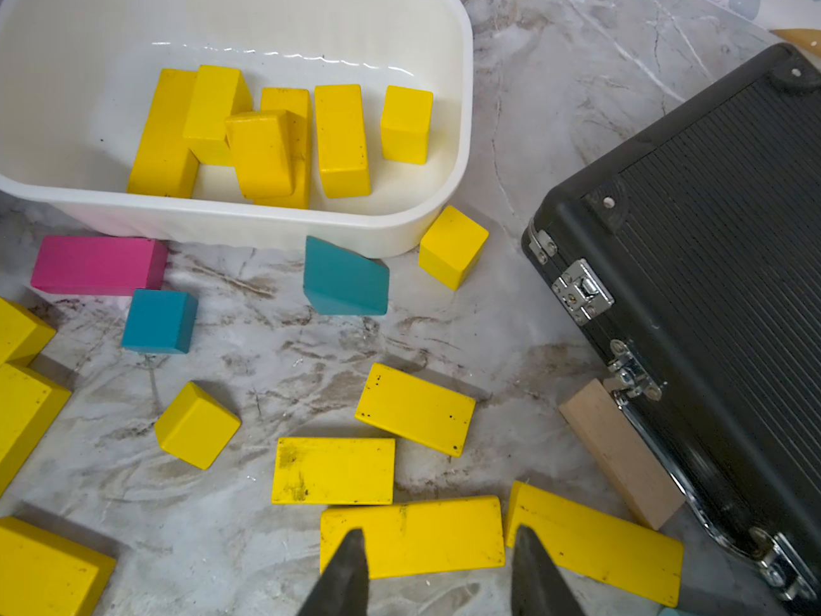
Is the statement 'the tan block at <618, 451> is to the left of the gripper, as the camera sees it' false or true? false
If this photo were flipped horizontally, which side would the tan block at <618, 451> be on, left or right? left
